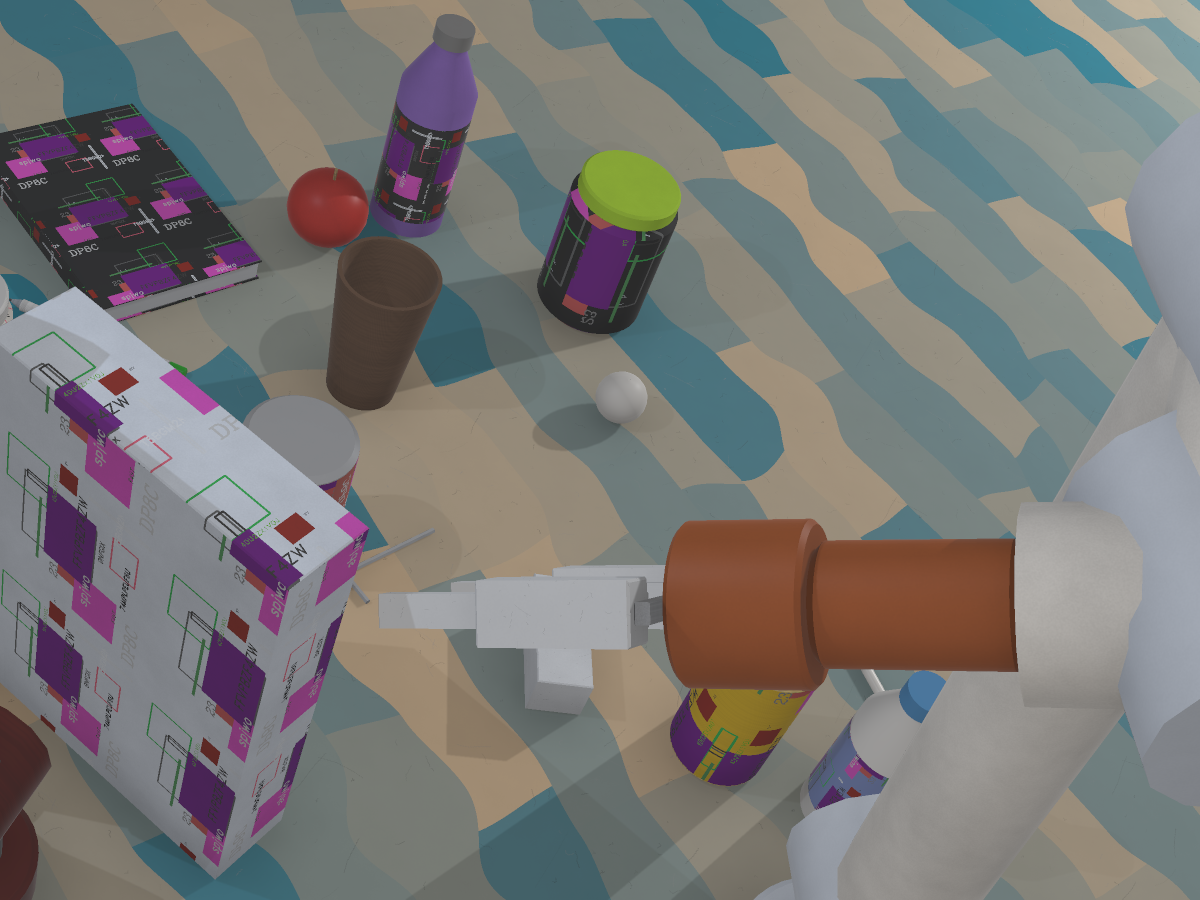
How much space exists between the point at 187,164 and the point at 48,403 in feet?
1.913

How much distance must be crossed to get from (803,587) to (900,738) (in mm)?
447

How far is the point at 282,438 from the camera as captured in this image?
3.332ft

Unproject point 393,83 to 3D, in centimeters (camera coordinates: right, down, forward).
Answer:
(-18.4, -32.6, 146.4)

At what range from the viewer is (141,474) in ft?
2.488

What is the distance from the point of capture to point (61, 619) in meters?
0.883

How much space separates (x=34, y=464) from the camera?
815mm

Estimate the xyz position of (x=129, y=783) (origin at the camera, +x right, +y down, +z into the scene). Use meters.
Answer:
(-0.268, 0.190, 0.937)

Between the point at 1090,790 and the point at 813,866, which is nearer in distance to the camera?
the point at 813,866

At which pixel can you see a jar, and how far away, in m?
(609, 242), 1.247 m

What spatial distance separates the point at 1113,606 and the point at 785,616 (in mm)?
110

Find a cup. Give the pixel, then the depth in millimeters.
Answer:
(373, 328), 1126 millimeters

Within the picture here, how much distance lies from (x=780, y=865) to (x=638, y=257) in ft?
1.547

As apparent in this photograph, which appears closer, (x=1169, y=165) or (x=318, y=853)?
(x=1169, y=165)

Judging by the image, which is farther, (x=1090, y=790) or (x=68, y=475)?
(x=1090, y=790)

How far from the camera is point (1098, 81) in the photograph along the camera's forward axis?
6.025 ft

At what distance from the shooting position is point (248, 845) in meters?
0.945

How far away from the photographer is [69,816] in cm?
93.4

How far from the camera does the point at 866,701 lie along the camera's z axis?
1.024 metres
